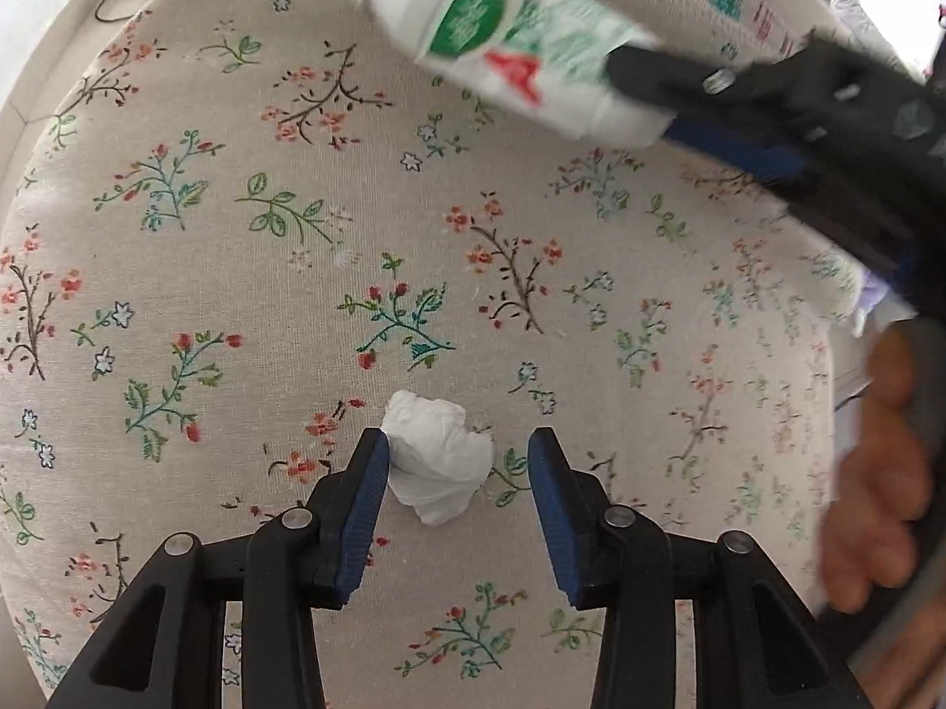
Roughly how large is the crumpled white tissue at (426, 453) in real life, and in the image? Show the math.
True size ~ 3.7 cm
Endpoints: (391, 492), (465, 413)
Size in pixels = sqrt((465 - 391)**2 + (492 - 413)**2) = 108 px
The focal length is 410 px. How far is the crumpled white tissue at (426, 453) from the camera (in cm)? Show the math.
Depth = focal length * true size / size in pixels = 410 * 3.7 / 108 = 14.0 cm
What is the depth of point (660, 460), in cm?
18.4
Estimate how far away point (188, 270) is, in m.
0.123
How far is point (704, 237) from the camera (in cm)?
22.8
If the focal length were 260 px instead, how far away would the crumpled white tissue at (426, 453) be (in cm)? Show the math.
Depth = focal length * true size / size in pixels = 260 * 3.7 / 108 = 8.9 cm
